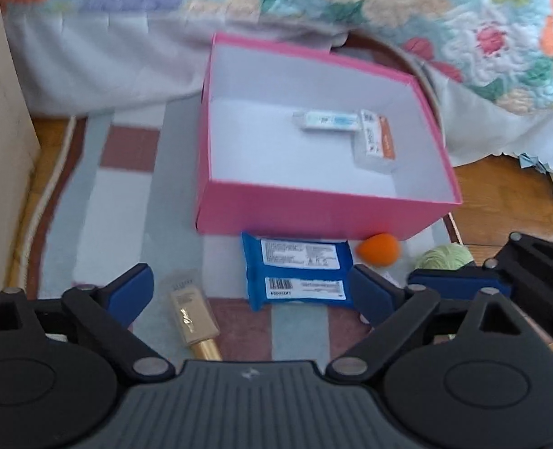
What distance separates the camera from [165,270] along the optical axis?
0.321 meters

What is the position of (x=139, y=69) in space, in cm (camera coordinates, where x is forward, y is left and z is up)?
(35.8, 16.7, 18.9)

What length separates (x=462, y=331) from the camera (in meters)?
0.073

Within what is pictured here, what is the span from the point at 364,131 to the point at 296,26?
172mm

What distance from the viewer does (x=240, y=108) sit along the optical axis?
17.24 inches

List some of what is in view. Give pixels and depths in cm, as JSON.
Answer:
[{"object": "gold cap", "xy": [194, 325], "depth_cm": 27.8}, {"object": "white-blue tube", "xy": [329, 121], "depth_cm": 42.8}, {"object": "open pink box", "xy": [317, 209], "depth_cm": 31.3}, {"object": "blue wipes pack", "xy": [297, 269], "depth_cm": 34.6}, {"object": "wood floor", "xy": [526, 199], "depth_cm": 61.8}, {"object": "orange sponge", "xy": [378, 248], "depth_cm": 37.9}]

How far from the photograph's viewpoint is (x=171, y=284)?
1.043ft

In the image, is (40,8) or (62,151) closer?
(40,8)

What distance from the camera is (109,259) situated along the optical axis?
30.7cm

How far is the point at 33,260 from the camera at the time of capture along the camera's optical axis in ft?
0.906

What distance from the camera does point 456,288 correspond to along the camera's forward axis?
0.521ft

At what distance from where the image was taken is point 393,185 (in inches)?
18.23

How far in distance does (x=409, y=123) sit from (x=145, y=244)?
37.1 centimetres

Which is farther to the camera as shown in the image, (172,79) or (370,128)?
(370,128)

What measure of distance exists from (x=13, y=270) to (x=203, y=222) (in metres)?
0.208

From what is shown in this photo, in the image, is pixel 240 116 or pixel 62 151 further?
pixel 240 116

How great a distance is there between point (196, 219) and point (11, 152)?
0.204 m

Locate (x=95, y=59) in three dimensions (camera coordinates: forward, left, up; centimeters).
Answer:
(31.3, 20.6, 18.6)
